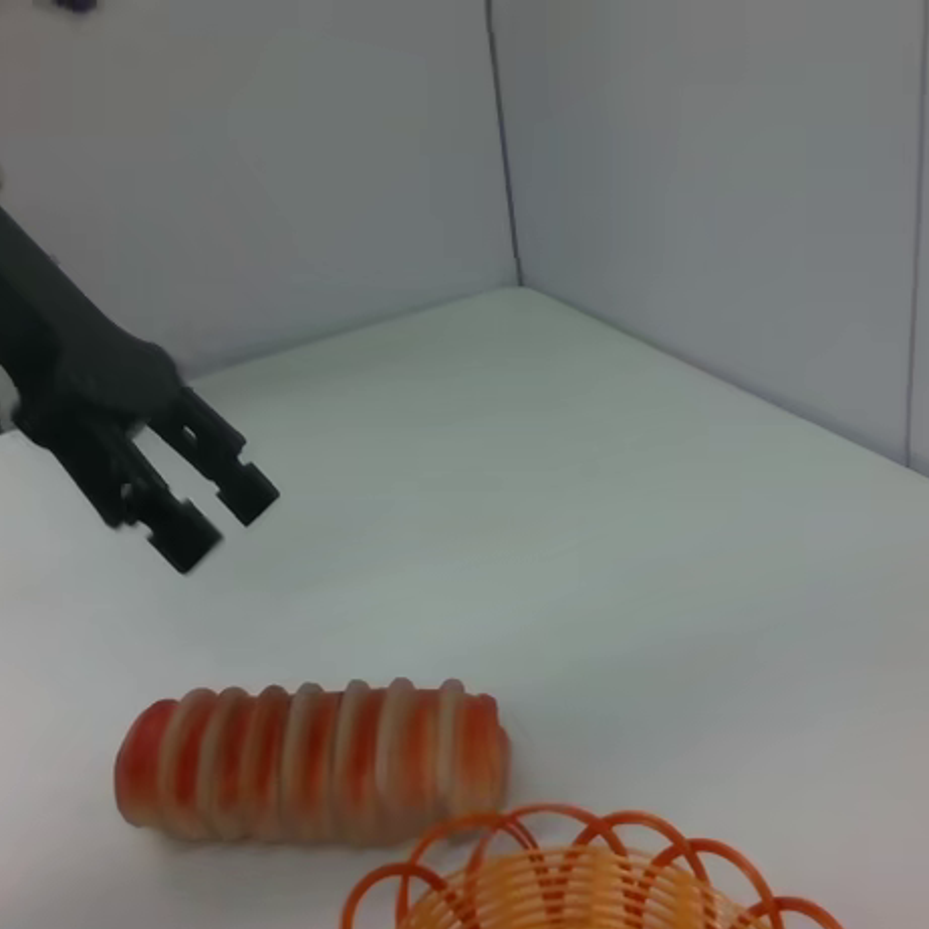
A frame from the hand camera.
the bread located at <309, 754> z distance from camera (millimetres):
432
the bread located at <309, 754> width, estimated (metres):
0.06
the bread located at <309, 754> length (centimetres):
15
